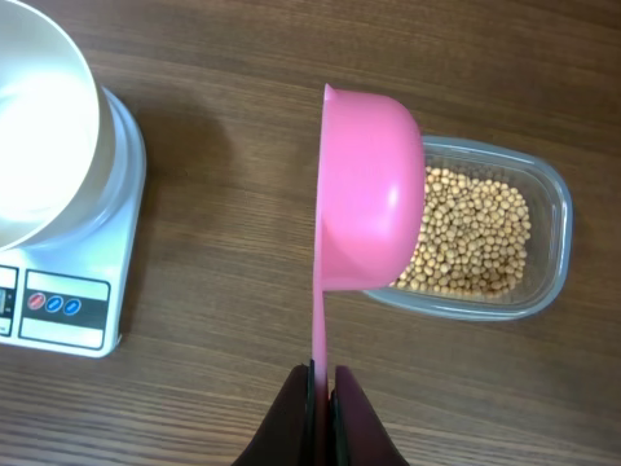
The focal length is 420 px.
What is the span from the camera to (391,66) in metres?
0.368

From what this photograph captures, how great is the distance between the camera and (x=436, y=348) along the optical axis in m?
0.347

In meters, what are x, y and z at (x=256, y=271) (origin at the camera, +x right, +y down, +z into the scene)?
(-0.045, 0.032, 0.353)

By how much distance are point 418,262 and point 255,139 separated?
0.565 feet

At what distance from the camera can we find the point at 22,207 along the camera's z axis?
319mm

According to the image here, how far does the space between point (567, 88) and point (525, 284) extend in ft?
0.634

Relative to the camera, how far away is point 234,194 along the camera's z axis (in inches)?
14.11

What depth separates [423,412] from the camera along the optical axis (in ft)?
1.125

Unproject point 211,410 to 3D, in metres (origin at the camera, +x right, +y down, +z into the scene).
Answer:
(-0.080, 0.145, 0.343)

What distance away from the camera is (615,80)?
0.368m

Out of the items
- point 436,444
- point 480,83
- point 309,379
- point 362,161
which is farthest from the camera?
point 480,83

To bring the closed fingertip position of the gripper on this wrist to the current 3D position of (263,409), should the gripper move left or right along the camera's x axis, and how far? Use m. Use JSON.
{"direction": "left", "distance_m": 0.041}

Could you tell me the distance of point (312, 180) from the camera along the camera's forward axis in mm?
360

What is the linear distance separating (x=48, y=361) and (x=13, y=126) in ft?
0.619

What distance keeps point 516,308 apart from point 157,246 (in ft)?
0.926

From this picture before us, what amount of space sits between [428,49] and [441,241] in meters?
0.180

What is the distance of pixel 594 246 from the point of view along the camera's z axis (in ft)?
1.164

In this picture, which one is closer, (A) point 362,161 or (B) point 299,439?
(B) point 299,439

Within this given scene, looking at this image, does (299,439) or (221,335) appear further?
(221,335)

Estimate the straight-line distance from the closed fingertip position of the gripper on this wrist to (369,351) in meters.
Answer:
0.265

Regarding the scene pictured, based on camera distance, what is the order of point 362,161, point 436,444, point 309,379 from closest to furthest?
point 309,379 → point 362,161 → point 436,444

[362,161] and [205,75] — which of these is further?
[205,75]

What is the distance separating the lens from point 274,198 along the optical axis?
0.358 m

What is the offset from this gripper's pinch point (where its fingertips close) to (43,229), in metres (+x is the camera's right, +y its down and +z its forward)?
(-0.165, -0.037, 0.163)

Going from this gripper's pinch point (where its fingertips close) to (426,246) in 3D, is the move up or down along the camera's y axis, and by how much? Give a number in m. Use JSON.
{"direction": "up", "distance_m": 0.025}

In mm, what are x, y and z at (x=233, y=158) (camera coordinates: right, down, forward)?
(-66, -64, 361)

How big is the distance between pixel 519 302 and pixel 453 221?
0.073m
